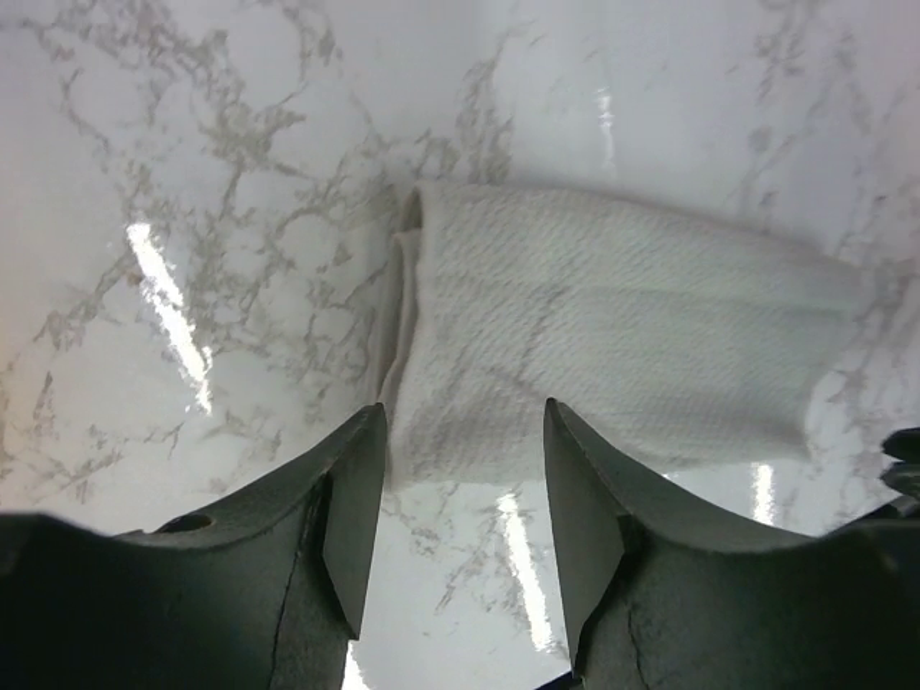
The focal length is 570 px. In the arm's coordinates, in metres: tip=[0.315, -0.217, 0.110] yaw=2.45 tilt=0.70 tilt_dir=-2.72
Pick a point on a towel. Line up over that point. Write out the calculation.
Towel: pixel (687, 331)
Spot straight below the gripper: (384, 335)
Gap right in the picture: about 0.145 m
Gap up in the picture: about -0.009 m
Picture right, in the arm's axes = (cos(yaw), sin(yaw)) = (cos(2.45), sin(2.45)) = (-0.770, 0.638)
Picture up, in the arm's axes = (-sin(yaw), cos(yaw)) = (-0.638, -0.770)
Move = gap right * picture right + gap up * picture up = 0.145 * (-0.770, 0.638) + (-0.009) * (-0.638, -0.770) = (-0.106, 0.099) m
New position = tip + move = (0.315, -0.217) + (-0.106, 0.099) = (0.209, -0.118) m
Distance to move = sqrt((-0.106)^2 + 0.099^2) = 0.145 m
Lined up already (within 0.02 m)? 0.145 >= 0.02, so no
